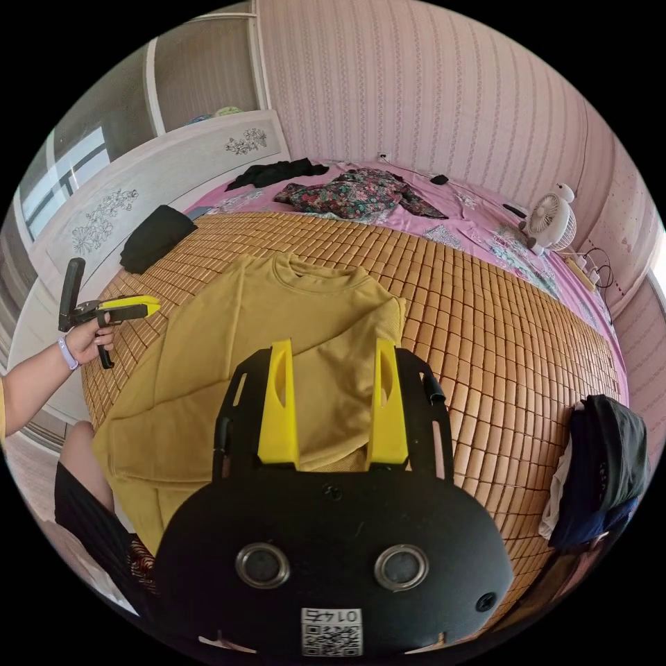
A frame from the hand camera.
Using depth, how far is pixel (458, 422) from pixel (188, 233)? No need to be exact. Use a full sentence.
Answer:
A string stretched from pixel (458, 422) to pixel (188, 233) would measure 96 cm.
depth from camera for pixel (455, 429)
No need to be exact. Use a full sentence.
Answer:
Along the camera's viewing axis, pixel (455, 429) is 20 cm out.
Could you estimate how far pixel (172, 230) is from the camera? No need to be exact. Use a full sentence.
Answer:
The distance between the lens and pixel (172, 230) is 53 cm.
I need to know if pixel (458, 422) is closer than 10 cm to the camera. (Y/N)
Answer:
N.
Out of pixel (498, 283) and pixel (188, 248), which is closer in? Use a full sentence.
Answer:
When pixel (498, 283) and pixel (188, 248) are compared by distance to the camera, the closer is pixel (498, 283).
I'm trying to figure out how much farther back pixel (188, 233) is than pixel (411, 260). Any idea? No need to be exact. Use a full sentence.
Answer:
The offset in depth of pixel (188, 233) relative to pixel (411, 260) is 20 cm.
